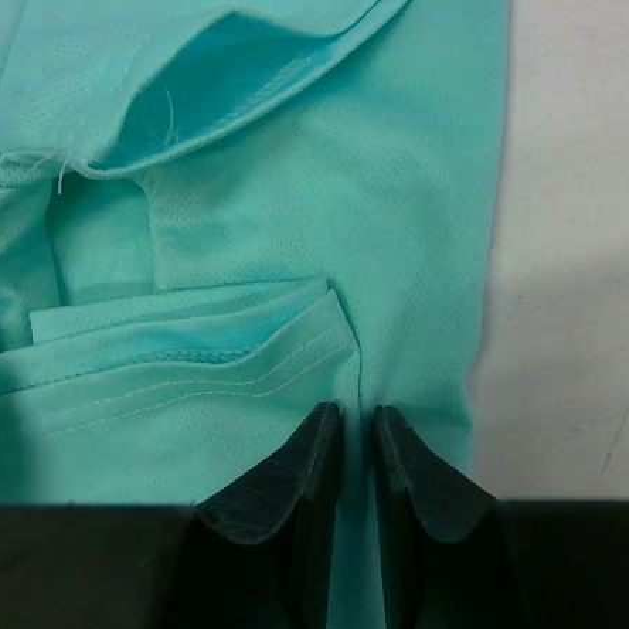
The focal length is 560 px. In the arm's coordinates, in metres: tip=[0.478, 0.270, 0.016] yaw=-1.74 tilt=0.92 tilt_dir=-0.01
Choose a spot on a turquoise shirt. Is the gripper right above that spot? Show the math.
Turquoise shirt: pixel (247, 183)
Going straight down, the gripper lands at: (346, 408)
Error right in the picture ≈ -0.027 m
Error up in the picture ≈ 0.061 m
Picture right, in the arm's axes = (cos(yaw), sin(yaw)) = (cos(-1.74), sin(-1.74)) = (-0.168, -0.986)
Picture up, in the arm's axes = (-sin(yaw), cos(yaw)) = (0.986, -0.168)
Move = error right * picture right + error up * picture up = -0.027 * (-0.168, -0.986) + 0.061 * (0.986, -0.168) = (0.065, 0.016) m
New position = tip + move = (0.478, 0.270) + (0.065, 0.016) = (0.543, 0.286) m
Distance to move = sqrt(0.065^2 + 0.016^2) = 0.067 m
Lined up (within 0.02 m)? 0.067 >= 0.02, so no
